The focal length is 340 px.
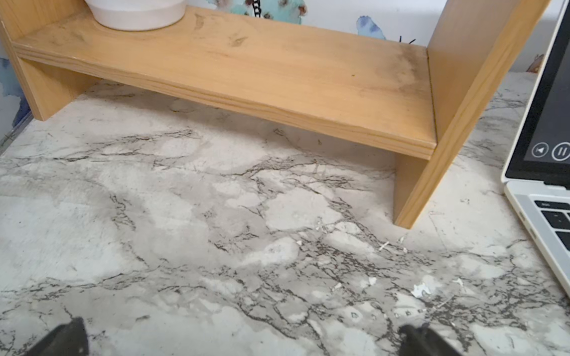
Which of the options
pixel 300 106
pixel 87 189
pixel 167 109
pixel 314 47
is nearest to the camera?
pixel 300 106

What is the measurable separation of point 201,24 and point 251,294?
234 mm

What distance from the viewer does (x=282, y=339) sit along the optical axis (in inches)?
7.95

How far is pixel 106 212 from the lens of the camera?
0.242 metres

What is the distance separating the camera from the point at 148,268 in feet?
0.715

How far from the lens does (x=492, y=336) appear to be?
0.221 metres

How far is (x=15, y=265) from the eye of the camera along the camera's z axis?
0.672 feet

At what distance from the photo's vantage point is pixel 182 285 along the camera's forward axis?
21.4 cm

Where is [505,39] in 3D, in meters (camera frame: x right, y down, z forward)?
(0.106, -0.064, 0.176)

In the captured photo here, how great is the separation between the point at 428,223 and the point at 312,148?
0.359 feet

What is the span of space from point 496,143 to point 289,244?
0.786 feet

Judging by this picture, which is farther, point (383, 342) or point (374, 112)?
point (374, 112)

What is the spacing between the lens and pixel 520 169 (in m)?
0.299

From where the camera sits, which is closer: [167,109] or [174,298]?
[174,298]

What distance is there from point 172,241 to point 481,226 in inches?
9.04

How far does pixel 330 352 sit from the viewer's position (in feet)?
0.660

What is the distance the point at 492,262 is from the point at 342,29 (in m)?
0.316

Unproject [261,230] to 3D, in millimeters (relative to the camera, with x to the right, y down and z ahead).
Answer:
(-19, 36, 250)

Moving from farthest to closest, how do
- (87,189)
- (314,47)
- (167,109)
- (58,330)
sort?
(167,109) → (314,47) → (87,189) → (58,330)

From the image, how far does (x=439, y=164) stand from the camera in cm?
22.3

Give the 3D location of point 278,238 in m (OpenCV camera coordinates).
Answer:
(-0.006, 0.040, 0.247)

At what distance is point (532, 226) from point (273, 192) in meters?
0.189

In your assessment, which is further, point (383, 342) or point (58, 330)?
point (383, 342)
